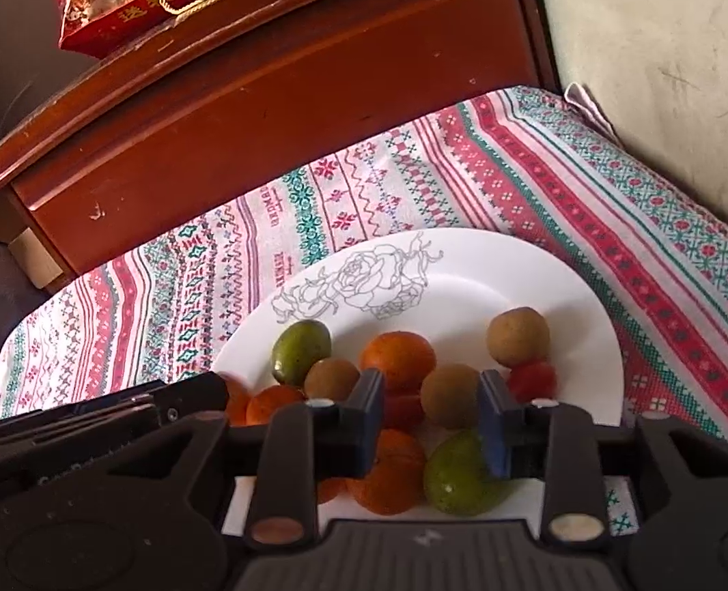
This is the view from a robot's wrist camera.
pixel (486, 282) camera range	0.257 meters
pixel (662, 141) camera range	0.275 meters
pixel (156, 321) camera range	0.362 meters
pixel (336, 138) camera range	0.384 meters
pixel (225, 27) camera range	0.302 meters
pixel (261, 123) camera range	0.365 meters
